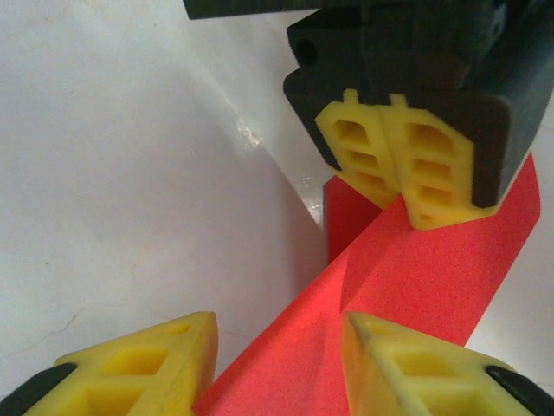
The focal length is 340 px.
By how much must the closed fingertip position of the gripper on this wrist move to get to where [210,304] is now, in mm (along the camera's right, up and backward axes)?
(-26, -3, -34)

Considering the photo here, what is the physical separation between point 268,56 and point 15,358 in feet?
0.540

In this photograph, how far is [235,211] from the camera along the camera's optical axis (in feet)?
0.470

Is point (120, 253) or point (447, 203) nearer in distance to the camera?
point (447, 203)

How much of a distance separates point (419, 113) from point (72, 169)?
0.123 m

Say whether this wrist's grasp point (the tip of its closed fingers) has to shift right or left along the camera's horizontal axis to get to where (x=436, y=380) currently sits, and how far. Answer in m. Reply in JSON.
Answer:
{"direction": "right", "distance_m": 0.027}

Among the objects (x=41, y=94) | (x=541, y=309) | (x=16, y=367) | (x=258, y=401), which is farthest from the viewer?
(x=541, y=309)

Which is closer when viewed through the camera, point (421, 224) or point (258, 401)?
point (258, 401)

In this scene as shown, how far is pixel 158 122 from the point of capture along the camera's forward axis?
146 millimetres

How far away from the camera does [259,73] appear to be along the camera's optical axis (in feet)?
0.563

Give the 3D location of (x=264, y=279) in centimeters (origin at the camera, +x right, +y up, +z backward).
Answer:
(-0.4, -2.9, -13.8)

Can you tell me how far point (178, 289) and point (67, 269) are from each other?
0.038 m

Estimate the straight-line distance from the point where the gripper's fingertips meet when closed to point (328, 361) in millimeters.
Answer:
16

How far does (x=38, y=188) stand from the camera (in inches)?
4.83

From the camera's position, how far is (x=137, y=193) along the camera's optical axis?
13.3 cm

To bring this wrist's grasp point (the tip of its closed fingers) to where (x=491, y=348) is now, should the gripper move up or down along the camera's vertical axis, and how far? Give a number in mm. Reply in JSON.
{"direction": "down", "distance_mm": 33}

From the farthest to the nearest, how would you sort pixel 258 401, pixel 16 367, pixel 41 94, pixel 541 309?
pixel 541 309 > pixel 41 94 > pixel 16 367 > pixel 258 401

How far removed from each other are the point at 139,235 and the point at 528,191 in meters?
0.195

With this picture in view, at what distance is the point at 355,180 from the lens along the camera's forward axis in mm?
111

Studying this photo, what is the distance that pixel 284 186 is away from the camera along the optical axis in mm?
155

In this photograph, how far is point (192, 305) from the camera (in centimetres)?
12.6

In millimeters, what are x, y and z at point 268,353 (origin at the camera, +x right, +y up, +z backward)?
(-2, -35, -82)

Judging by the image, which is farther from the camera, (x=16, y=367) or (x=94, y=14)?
(x=94, y=14)

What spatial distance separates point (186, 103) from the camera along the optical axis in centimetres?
15.3

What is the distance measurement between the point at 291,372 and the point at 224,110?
4.57 inches

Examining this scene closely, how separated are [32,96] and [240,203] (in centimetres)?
9.2

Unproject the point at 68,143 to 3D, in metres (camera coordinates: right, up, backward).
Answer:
(-0.080, 0.025, -0.131)
